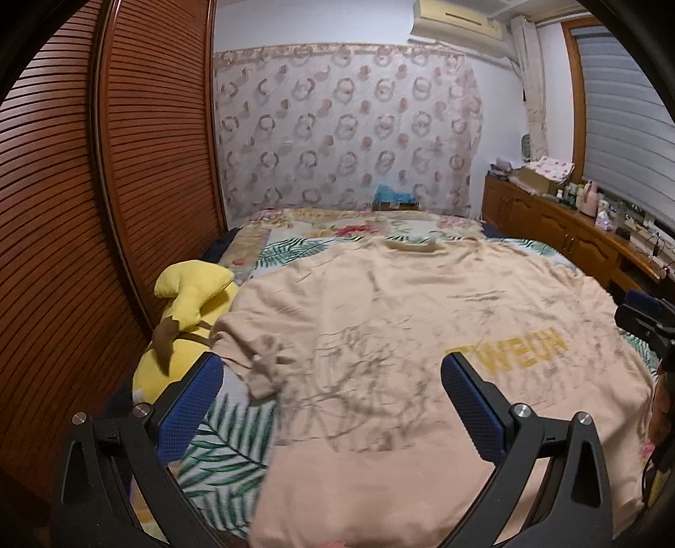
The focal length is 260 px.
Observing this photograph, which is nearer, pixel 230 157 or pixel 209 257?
pixel 209 257

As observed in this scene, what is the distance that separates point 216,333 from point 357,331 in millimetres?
157

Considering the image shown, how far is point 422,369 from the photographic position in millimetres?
214

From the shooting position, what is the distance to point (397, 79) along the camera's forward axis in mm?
1536

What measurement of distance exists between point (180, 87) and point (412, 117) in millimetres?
1708

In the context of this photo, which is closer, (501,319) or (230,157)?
(501,319)

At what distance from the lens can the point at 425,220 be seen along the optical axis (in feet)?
4.545

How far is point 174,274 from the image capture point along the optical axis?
469 millimetres

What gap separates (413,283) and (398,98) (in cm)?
199.6

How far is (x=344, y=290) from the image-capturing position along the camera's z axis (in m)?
0.335

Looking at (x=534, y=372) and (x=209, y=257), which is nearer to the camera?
(x=534, y=372)

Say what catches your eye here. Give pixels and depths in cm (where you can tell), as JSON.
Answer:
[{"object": "slatted wooden wardrobe", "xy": [106, 190]}, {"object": "yellow plush toy", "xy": [186, 304], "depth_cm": 39.7}, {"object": "peach T-shirt", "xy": [401, 337], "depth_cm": 25.0}]

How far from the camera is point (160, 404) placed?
0.067m

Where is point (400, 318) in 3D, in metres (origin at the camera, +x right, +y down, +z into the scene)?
(0.077, 0.037, 0.274)

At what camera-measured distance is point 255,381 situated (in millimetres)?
220

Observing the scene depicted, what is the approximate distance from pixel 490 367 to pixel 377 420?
0.131 metres

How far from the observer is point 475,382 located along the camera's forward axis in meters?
0.081

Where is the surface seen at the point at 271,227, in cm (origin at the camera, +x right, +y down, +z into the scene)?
(-28.2, -27.4, 123.0)
